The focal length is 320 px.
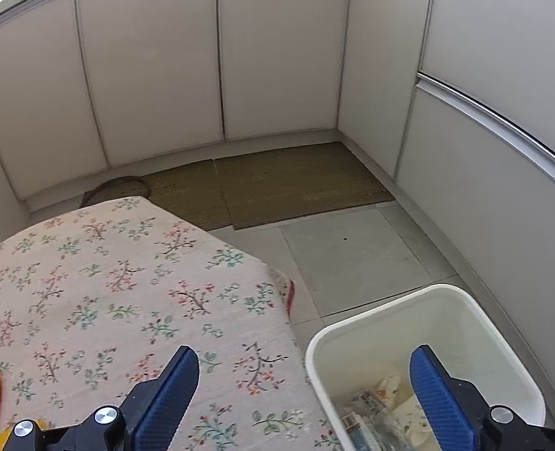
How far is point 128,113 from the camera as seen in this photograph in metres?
0.86

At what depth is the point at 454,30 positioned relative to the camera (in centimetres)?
48.3

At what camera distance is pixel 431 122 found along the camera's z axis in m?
0.64

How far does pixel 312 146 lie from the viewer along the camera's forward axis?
117.0cm

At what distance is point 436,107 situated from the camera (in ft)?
1.99

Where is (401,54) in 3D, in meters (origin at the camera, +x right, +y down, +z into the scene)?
(0.292, -0.438, 0.673)

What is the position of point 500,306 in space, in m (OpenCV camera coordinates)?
(0.447, 0.150, 0.511)

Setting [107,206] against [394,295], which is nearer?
[107,206]

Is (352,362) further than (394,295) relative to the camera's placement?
No

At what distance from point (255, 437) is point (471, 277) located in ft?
2.04

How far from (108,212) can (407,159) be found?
0.69 metres

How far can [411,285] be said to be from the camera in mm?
680

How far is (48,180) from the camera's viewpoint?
0.89 metres

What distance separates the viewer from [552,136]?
1.136ft

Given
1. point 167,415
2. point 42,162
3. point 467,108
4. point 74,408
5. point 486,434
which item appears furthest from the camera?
point 42,162

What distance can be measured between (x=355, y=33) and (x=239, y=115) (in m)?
0.45

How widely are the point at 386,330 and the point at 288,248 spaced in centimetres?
45.0

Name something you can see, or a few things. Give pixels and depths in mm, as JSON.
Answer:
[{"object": "table", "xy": [110, 293], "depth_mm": 352}]
